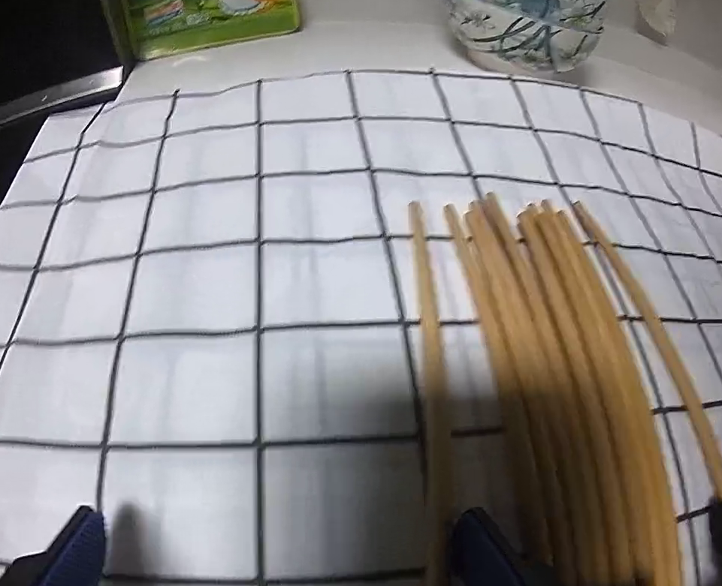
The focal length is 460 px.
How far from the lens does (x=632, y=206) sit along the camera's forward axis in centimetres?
21.2

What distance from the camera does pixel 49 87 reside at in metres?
0.264

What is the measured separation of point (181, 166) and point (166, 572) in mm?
169

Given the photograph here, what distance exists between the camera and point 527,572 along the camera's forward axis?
0.078 m

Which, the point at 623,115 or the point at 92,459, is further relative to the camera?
the point at 623,115

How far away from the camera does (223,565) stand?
0.100m

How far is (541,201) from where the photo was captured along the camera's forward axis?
201 millimetres

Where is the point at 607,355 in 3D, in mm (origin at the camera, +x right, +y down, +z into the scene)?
(91, 18, 151)

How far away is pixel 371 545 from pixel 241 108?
8.10 inches

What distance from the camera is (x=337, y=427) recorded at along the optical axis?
129 millimetres

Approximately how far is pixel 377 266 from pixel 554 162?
12.6 cm

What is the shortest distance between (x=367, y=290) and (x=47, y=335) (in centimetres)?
11.6

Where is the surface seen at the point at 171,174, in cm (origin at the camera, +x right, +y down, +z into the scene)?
(-8.2, -5.7, 19.2)

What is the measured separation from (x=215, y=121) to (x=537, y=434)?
19.8cm

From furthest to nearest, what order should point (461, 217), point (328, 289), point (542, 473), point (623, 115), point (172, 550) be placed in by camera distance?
point (623, 115) > point (461, 217) > point (328, 289) > point (542, 473) > point (172, 550)

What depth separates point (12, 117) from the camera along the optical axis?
25.9cm

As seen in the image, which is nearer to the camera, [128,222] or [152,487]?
[152,487]

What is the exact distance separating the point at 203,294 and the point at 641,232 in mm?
204

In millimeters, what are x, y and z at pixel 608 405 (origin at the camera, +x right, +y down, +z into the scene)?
(86, 33, 138)

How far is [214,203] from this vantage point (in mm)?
182

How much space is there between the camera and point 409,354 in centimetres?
14.6

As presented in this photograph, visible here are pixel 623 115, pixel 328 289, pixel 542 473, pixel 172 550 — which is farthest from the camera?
pixel 623 115

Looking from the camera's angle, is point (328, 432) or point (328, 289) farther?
point (328, 289)
